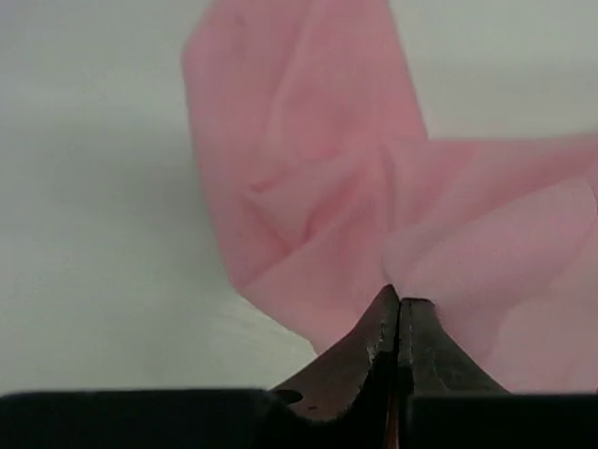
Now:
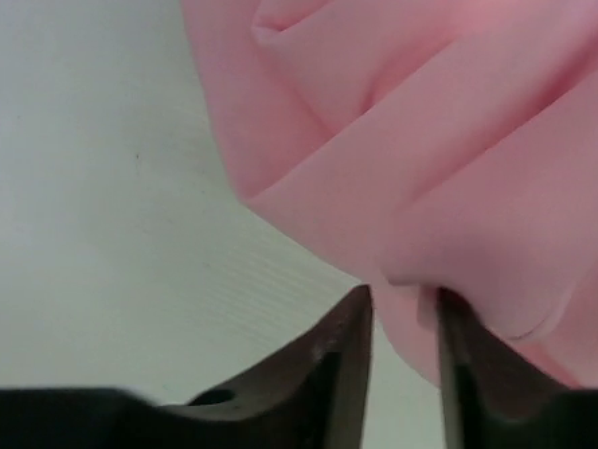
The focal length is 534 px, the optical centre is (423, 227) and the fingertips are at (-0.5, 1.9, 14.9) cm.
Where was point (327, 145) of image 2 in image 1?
[289, 256]
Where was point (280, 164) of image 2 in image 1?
[261, 268]
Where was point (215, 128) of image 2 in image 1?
[221, 248]
